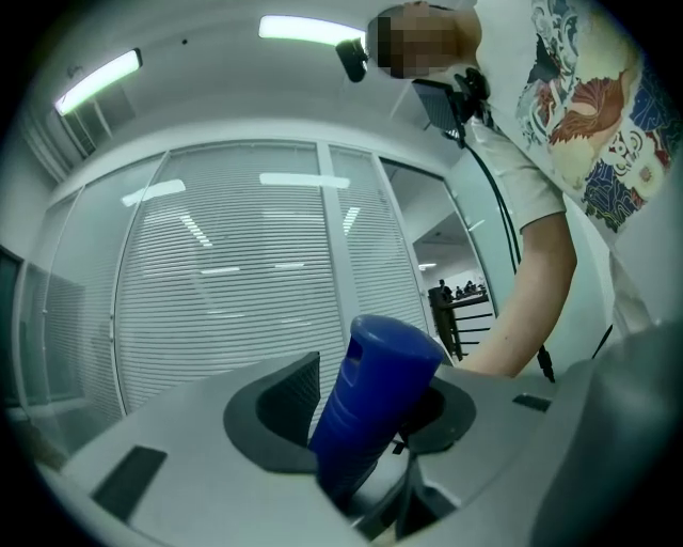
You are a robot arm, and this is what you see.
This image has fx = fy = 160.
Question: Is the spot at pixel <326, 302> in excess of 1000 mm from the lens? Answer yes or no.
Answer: No

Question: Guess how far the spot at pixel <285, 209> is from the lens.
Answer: Maybe 84.9 cm.

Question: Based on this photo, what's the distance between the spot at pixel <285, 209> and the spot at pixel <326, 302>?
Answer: 56.7 cm

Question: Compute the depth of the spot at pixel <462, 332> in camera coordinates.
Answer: 240.5 cm, roughly.

